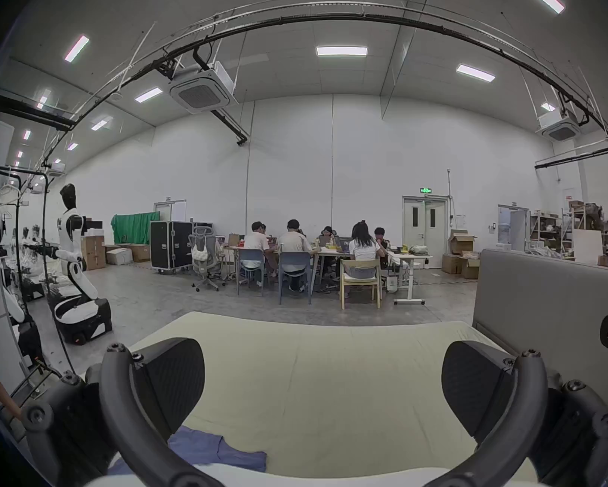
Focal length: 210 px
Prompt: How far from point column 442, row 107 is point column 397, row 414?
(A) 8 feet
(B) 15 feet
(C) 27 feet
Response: (C)

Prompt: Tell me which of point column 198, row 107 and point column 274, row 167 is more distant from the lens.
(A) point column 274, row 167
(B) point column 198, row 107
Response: (A)

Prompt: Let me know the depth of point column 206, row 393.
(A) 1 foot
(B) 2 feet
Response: (B)

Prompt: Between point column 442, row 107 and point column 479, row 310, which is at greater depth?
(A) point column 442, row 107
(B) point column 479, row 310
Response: (A)

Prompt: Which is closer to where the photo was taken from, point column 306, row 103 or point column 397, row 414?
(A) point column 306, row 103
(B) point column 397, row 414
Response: (B)

